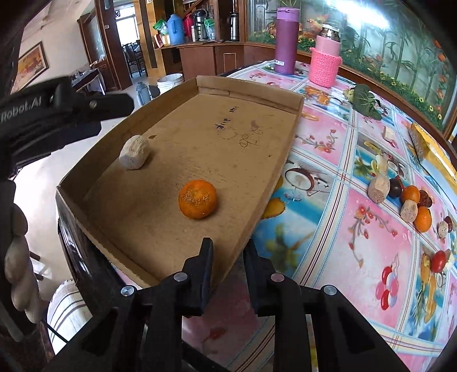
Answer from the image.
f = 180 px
For a two-finger grasp, how wide is the orange @ (198,199) in m? Answer "unknown" if you can't see it. -> 0.032
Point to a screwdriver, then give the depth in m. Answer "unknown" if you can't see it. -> unknown
What distance is the pale beige chunk @ (134,152) from the camera at in m? Answer "unknown" if you can't see it. -> 0.168
Give the pixel coordinates of a pink-sleeved bottle. Answer "unknown" if you can't see it. -> (326,61)
